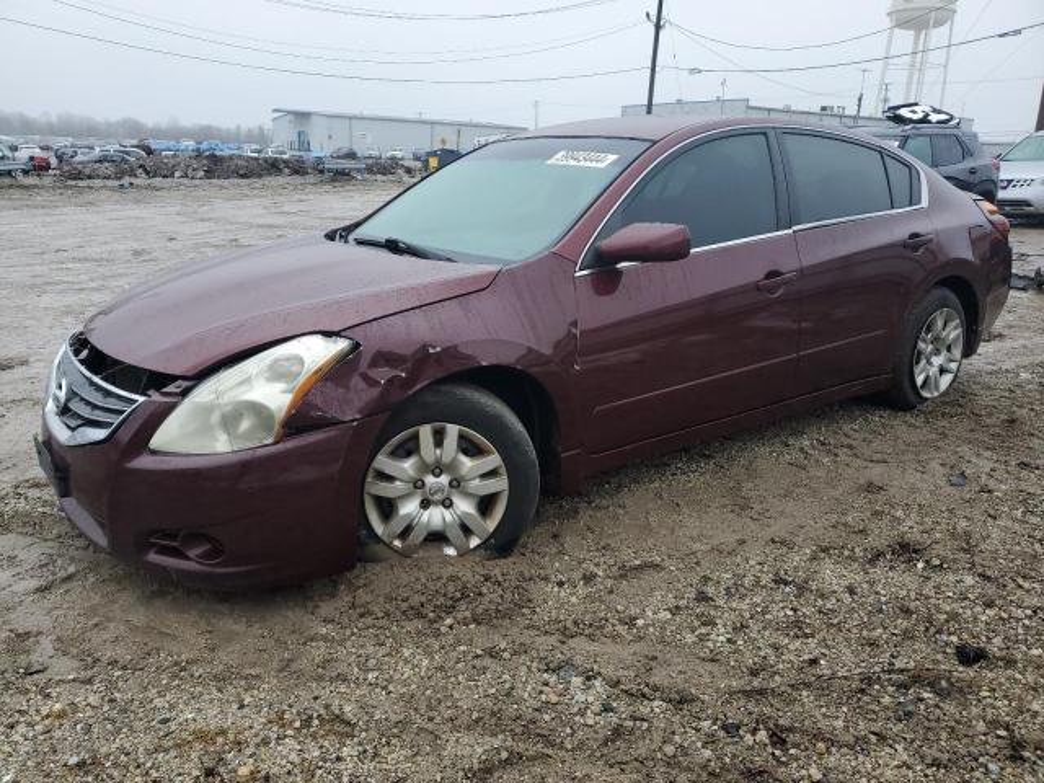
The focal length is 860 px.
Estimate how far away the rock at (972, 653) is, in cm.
260.9
